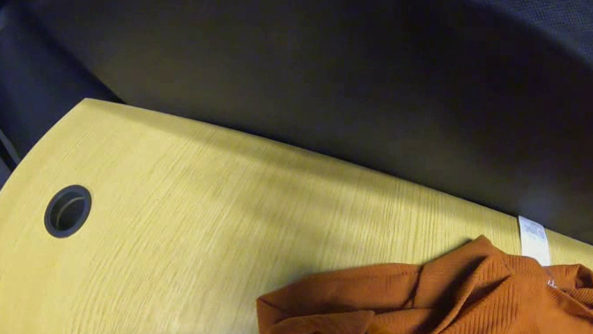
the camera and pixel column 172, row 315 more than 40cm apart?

no

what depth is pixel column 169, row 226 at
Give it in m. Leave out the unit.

0.219

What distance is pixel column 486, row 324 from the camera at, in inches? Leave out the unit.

5.8

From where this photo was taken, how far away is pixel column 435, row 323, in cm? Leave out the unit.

15.6

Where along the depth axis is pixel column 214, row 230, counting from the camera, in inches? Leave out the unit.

8.6

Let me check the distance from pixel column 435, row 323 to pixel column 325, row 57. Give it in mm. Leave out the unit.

216

